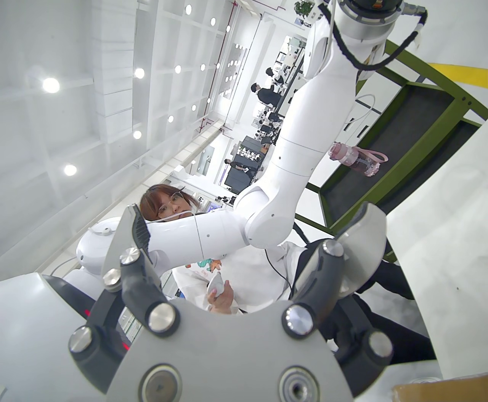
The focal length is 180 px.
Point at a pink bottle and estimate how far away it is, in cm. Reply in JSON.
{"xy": [363, 161], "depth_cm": 72.1}
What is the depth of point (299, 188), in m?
0.31
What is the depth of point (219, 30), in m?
5.67
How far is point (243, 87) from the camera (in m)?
6.46
